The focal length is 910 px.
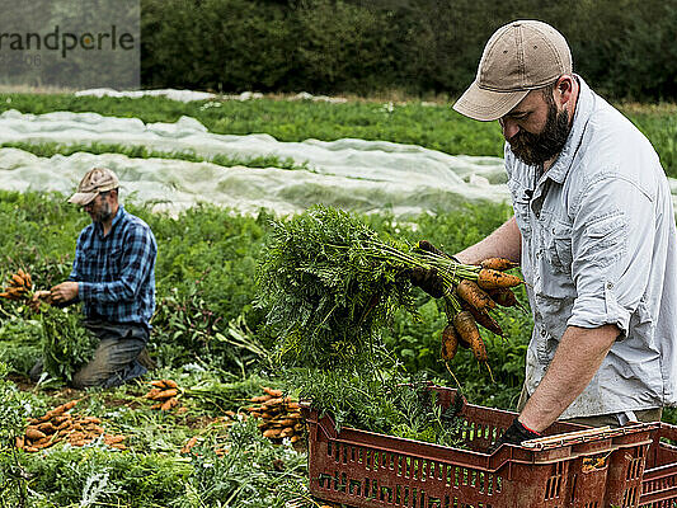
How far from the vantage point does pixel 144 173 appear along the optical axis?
37.9ft

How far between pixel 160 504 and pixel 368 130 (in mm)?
12506

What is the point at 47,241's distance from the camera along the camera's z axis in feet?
26.1

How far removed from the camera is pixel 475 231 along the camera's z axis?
24.9ft

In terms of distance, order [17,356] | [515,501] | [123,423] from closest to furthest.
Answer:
1. [515,501]
2. [123,423]
3. [17,356]

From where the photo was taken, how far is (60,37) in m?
41.5

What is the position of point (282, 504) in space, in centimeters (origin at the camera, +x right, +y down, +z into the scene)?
(-22, 97, 353)

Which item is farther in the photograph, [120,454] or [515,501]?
[120,454]

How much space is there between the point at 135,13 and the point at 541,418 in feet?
133

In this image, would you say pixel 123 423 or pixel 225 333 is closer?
pixel 123 423

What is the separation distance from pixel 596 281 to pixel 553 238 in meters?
0.33

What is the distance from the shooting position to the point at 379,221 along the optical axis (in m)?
8.54

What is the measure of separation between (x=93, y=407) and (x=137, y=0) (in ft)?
123

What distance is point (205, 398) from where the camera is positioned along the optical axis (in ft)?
18.0

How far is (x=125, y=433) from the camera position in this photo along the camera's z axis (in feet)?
16.3

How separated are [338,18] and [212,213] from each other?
1103 inches

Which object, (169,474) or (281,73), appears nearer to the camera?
(169,474)

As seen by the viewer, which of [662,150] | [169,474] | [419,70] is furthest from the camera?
[419,70]

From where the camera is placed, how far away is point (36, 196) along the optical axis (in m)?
10.0

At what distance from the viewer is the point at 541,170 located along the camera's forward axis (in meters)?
2.84

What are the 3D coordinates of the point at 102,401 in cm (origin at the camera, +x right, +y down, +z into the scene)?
(-145, 91, 560)

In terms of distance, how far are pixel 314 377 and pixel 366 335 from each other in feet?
0.69

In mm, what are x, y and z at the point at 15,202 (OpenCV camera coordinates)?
(-3438, -548, 9696)
